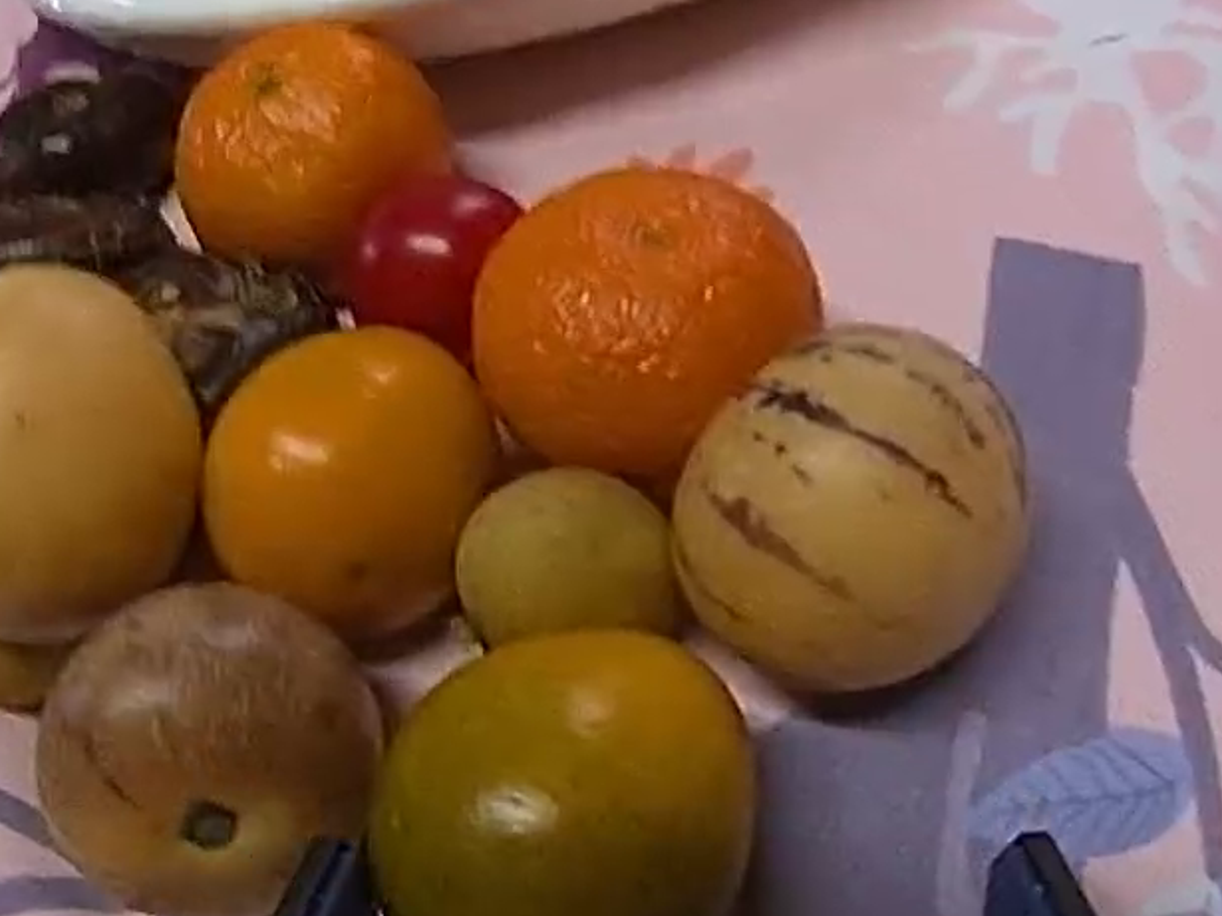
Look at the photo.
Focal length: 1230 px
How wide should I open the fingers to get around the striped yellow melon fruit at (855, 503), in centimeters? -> Approximately 3.9 centimeters
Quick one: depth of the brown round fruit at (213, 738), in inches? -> Approximately 4.7 inches
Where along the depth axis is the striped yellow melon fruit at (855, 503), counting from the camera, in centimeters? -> Approximately 12.0 centimeters
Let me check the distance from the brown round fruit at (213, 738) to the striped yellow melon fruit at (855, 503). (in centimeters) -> Approximately 6.9 centimeters
